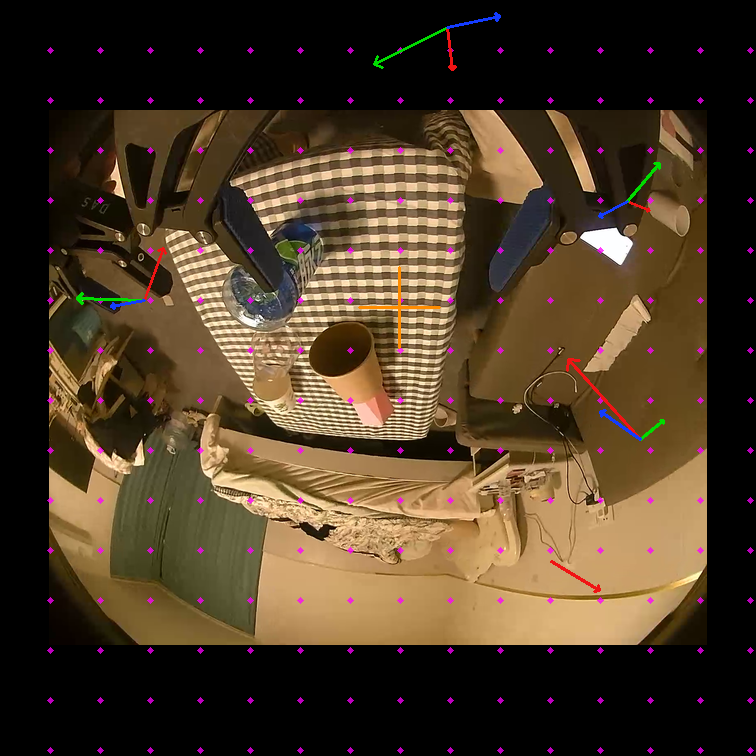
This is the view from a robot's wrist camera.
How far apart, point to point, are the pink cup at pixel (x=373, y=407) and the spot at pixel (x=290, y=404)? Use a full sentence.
Taking depth into account, the pink cup at pixel (x=373, y=407) and the spot at pixel (x=290, y=404) are 169 mm apart.

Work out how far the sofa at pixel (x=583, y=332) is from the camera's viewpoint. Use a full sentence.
From the viewpoint of this photo, the sofa at pixel (x=583, y=332) is 541 mm away.

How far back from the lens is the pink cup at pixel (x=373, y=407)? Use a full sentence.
From where the picture was taken, the pink cup at pixel (x=373, y=407) is about 398 mm away.

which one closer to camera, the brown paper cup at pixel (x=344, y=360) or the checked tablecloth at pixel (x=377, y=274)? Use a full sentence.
Between the brown paper cup at pixel (x=344, y=360) and the checked tablecloth at pixel (x=377, y=274), the one more in the foreground is the checked tablecloth.

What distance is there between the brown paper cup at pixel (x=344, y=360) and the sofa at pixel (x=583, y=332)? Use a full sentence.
The actual distance between the brown paper cup at pixel (x=344, y=360) and the sofa at pixel (x=583, y=332) is close to 631 mm.

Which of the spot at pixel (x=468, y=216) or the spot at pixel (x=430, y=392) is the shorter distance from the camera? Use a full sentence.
Of the two, the spot at pixel (x=468, y=216) and the spot at pixel (x=430, y=392), the one nearest the camera is the spot at pixel (x=430, y=392).

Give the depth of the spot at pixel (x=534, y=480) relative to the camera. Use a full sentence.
In camera coordinates, the spot at pixel (x=534, y=480) has a depth of 943 mm.

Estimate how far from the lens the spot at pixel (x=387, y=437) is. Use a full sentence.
Along the camera's viewing axis, the spot at pixel (x=387, y=437) is 602 mm out.

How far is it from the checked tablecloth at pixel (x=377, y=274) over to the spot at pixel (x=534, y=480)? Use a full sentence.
From the checked tablecloth at pixel (x=377, y=274) to the spot at pixel (x=534, y=480) it is 1161 mm.

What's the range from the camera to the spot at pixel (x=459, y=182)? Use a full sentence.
In this image, the depth of the spot at pixel (x=459, y=182) is roughly 191 mm.

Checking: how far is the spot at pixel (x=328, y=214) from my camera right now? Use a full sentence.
The spot at pixel (x=328, y=214) is at a depth of 225 mm.

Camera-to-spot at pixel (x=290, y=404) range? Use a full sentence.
The depth at the spot at pixel (x=290, y=404) is 450 mm.

